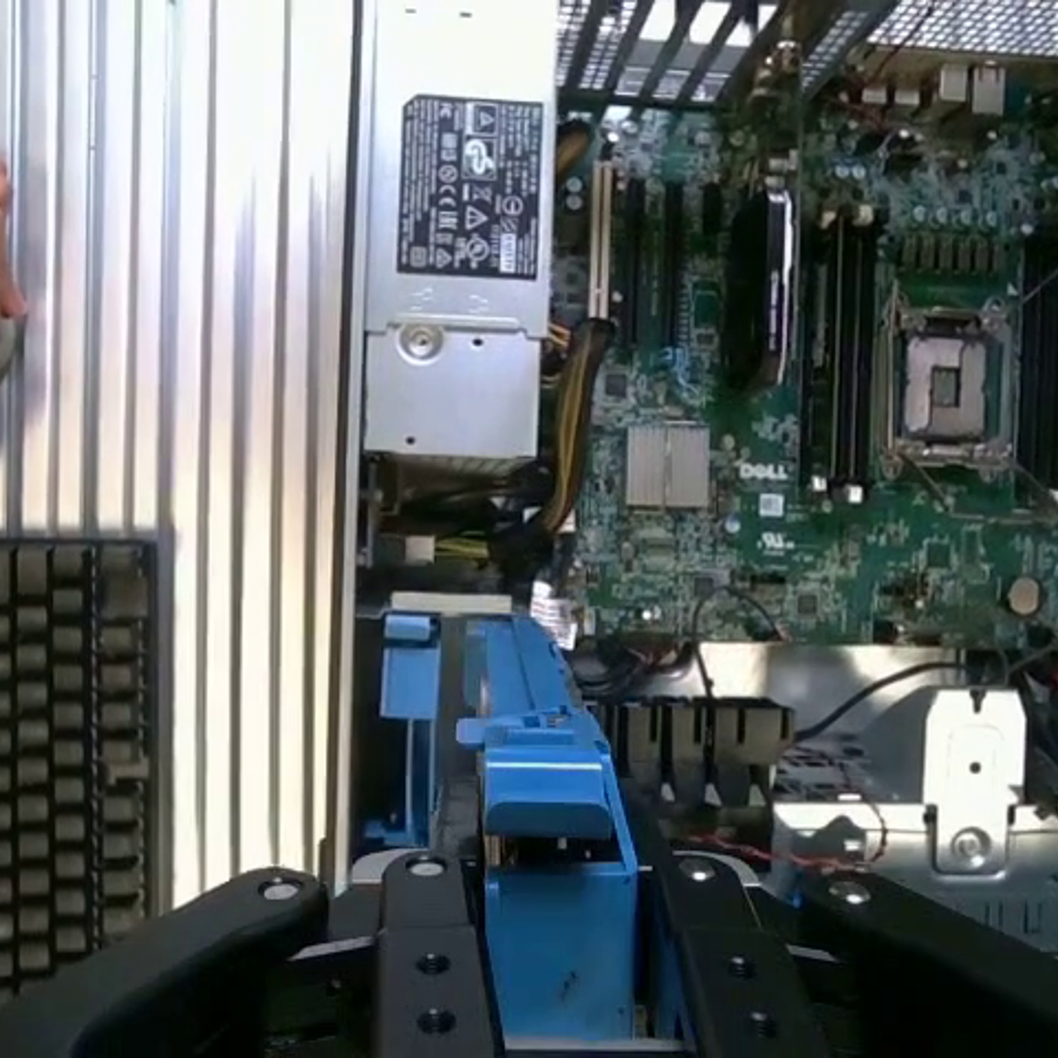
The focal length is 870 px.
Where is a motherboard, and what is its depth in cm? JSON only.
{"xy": [840, 446], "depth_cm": 46.3}
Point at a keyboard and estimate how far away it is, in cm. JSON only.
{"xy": [31, 638], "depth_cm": 44.2}
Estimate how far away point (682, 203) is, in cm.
45.9
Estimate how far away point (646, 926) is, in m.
0.113
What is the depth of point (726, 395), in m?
0.470
